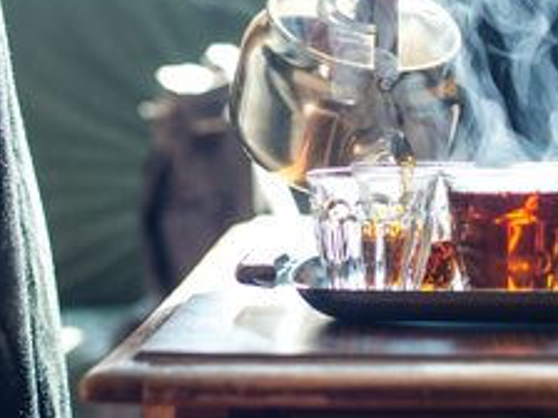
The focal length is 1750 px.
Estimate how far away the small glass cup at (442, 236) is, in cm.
135.3
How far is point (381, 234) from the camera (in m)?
1.26
